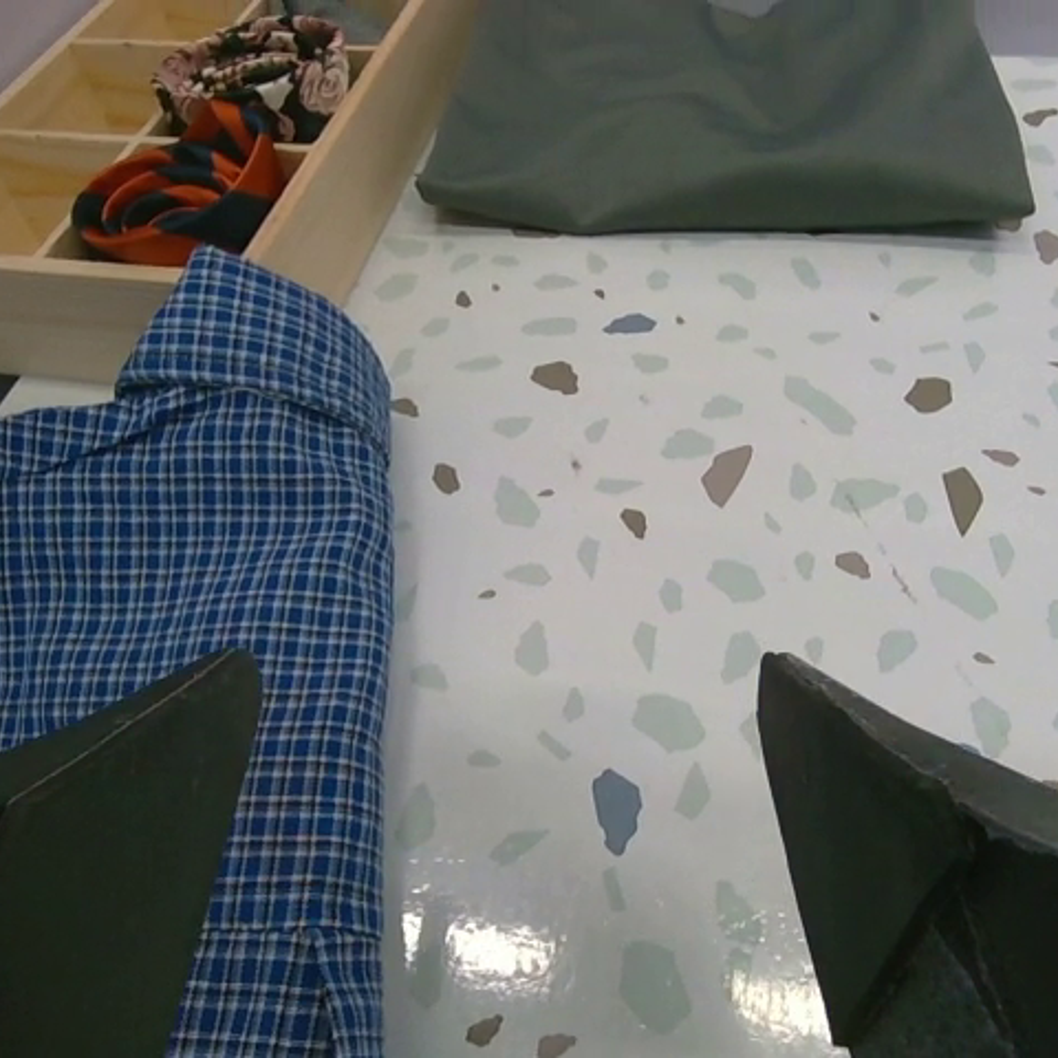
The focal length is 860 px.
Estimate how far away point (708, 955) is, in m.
0.20
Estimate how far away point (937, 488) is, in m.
0.27
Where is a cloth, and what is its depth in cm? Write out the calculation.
Position in the image: (219, 166)
Endpoints: (102, 255), (272, 147)
Size in the image = √((272 - 102)² + (255 - 147)²) = 201 px
Physical size ≈ 6.7 cm
Distance from the camera = focal length × physical size / size in the image = 860 × 6.7 / 201 = 28.7 cm
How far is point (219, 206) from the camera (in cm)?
27.5
